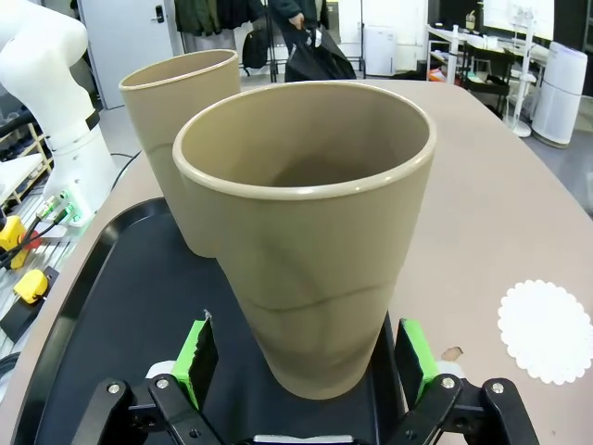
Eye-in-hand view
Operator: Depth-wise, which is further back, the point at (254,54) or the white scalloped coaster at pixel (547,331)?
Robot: The point at (254,54)
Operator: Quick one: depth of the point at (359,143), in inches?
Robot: 5.6 inches
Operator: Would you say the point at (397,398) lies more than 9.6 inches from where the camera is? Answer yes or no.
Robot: No
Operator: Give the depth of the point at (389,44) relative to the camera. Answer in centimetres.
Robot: 319.3 centimetres
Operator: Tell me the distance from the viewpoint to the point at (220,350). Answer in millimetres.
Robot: 219 millimetres
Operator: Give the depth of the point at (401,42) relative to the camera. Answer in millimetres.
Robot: 3312 millimetres
